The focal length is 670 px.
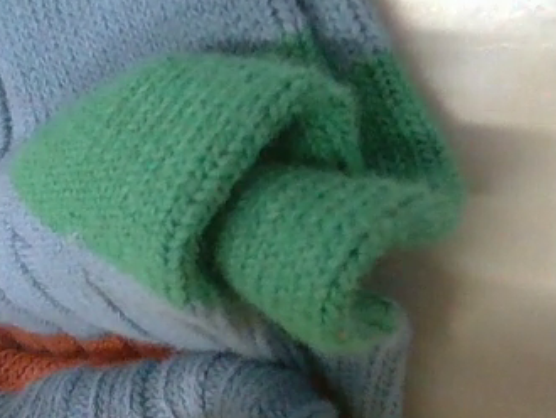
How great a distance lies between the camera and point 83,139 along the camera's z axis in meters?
0.075

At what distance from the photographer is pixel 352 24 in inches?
2.75

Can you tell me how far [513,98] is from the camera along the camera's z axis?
0.222ft

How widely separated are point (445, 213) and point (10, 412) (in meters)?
0.078

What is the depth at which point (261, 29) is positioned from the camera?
72mm

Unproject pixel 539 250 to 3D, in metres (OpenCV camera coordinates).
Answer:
(0.028, 0.004, 0.072)

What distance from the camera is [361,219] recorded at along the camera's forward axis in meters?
0.061

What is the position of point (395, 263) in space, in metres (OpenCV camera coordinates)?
(0.014, 0.007, 0.083)

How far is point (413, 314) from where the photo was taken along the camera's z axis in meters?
0.084

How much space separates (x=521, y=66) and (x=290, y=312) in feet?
0.108

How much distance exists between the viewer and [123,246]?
6.9cm

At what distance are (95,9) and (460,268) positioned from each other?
5.6cm

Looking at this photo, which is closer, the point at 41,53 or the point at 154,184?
the point at 154,184

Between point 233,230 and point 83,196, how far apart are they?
0.019m

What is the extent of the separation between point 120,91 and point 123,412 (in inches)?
1.83

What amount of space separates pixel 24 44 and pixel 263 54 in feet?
0.142

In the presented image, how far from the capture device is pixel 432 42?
0.070 metres

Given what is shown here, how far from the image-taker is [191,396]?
0.287 feet

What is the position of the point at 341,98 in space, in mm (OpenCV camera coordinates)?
(6, -11, 66)

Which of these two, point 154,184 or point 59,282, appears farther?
point 59,282

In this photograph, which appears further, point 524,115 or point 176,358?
point 176,358
